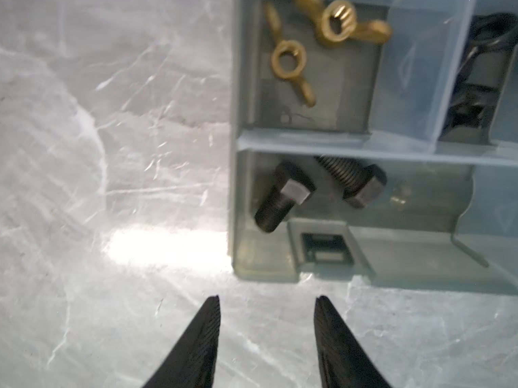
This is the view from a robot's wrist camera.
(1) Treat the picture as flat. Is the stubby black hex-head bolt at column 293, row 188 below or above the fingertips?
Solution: above
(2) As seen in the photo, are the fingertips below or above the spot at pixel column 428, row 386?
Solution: above
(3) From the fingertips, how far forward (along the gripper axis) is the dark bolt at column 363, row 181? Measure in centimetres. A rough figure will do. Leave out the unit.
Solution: 5
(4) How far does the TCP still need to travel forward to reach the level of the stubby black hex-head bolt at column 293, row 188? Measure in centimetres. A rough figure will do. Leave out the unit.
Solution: 5
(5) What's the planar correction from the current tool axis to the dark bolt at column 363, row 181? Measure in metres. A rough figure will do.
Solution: right by 0.06, up by 0.03
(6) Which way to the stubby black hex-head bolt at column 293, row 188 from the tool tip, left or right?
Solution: right
